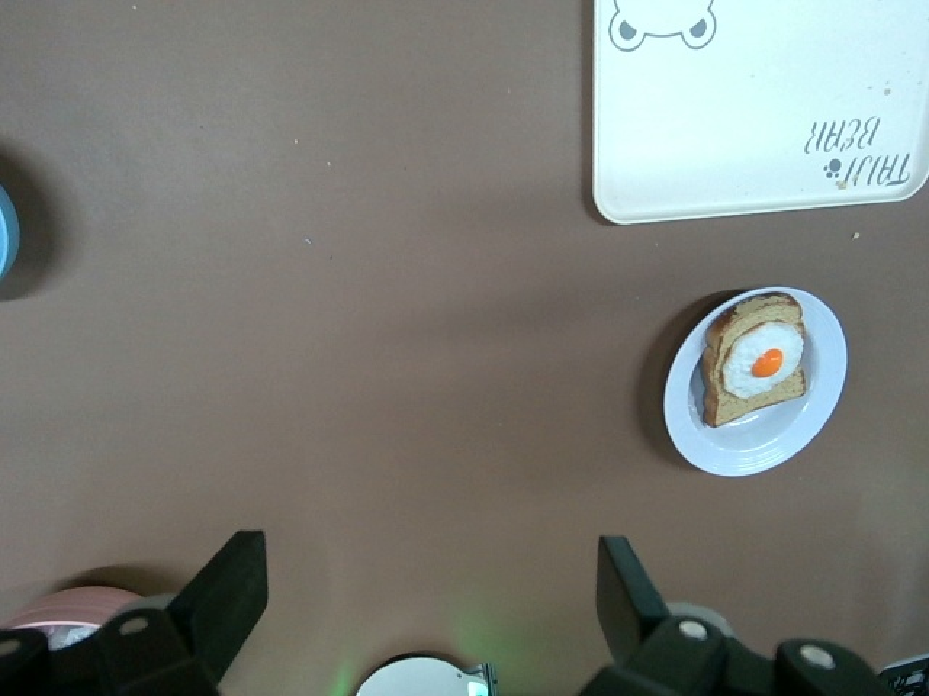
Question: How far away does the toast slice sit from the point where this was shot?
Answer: 24.0 inches

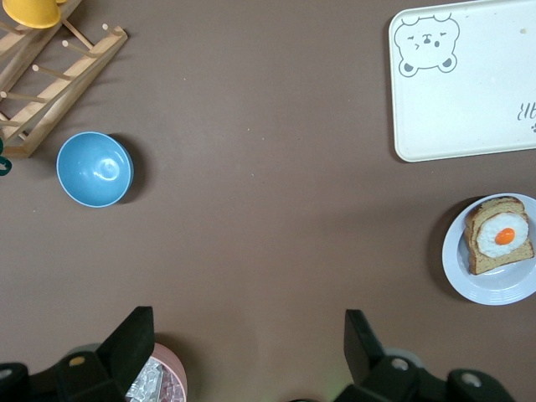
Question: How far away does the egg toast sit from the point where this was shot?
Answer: 23.0 inches

